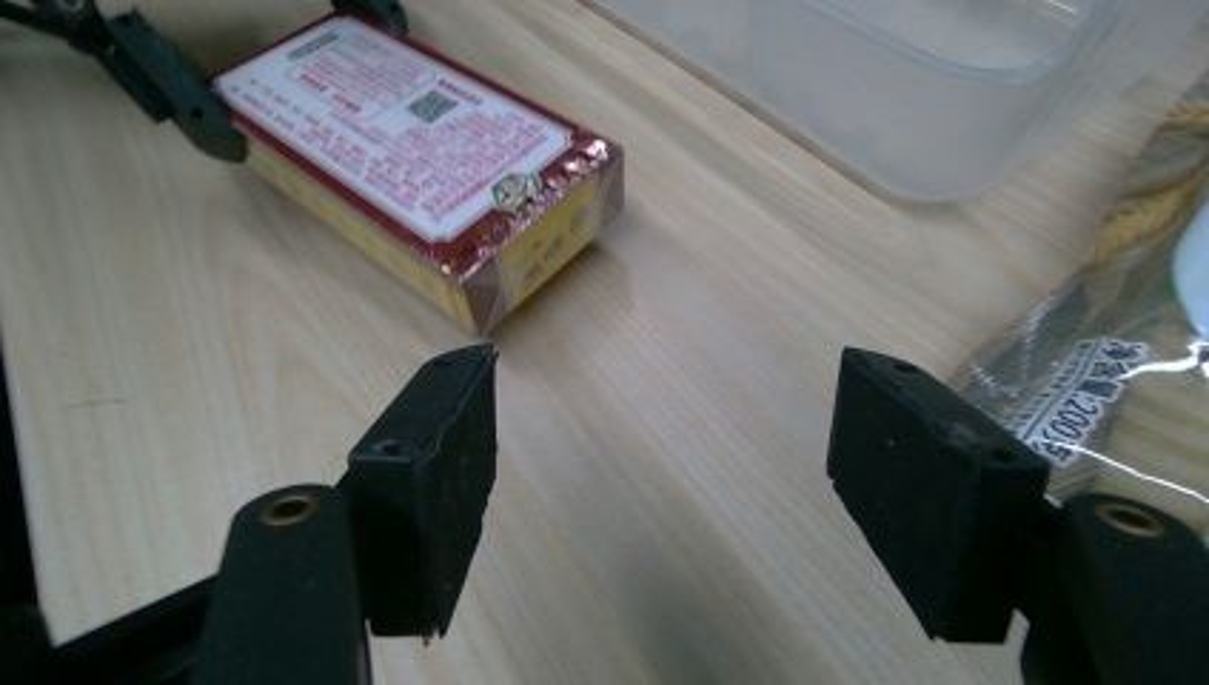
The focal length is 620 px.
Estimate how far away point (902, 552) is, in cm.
8.0
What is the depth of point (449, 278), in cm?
14.8
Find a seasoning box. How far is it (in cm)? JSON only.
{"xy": [469, 186], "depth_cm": 16.0}
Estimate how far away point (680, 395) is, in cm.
16.1
